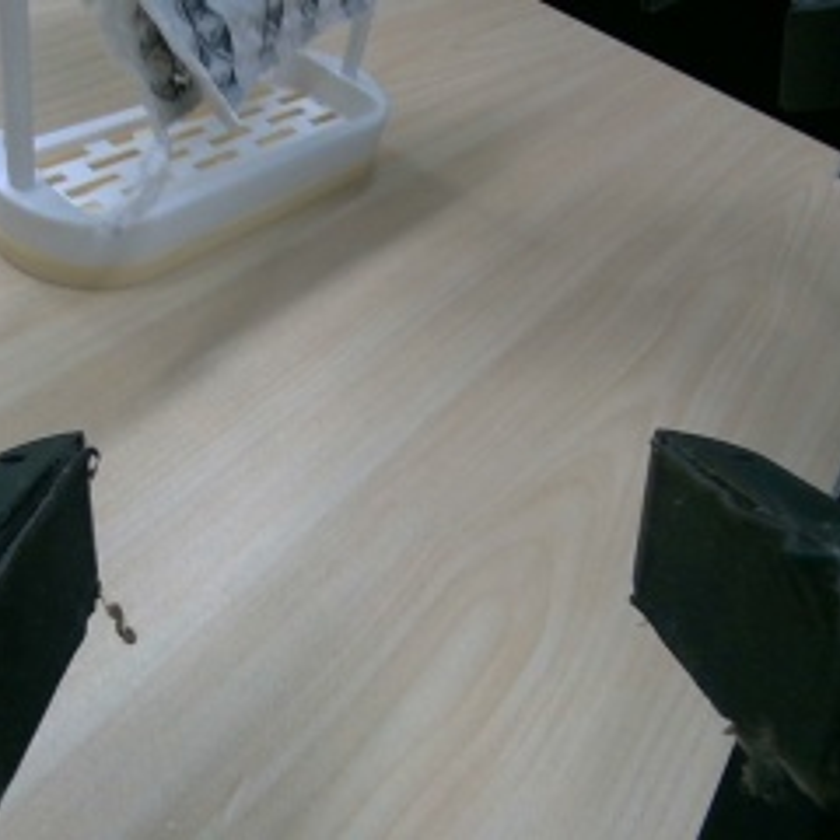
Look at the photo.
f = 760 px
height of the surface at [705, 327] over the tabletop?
0.0 cm.
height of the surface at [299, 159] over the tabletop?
2.3 cm.
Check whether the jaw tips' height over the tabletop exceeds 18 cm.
No.
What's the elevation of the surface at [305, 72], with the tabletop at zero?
2.0 cm.
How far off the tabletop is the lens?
16.3 cm.
